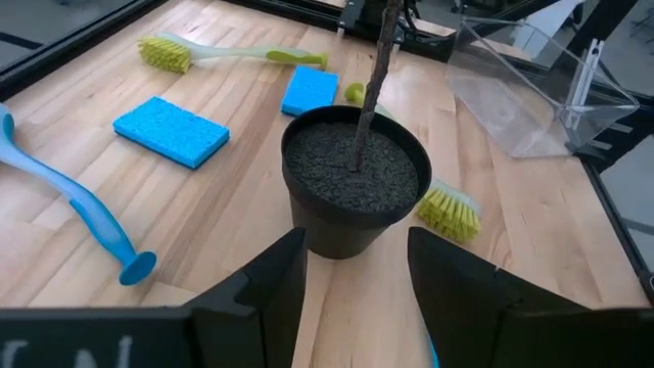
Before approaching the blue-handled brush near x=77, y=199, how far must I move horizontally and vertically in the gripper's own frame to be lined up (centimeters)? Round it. left by 22 centimeters, then down by 5 centimeters
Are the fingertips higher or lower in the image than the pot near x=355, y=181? lower
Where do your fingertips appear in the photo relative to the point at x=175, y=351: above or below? above
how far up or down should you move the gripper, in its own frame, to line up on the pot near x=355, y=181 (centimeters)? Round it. down by 3 centimeters
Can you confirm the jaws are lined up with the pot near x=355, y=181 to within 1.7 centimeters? no
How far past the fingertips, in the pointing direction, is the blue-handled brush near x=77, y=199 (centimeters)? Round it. 16 centimeters
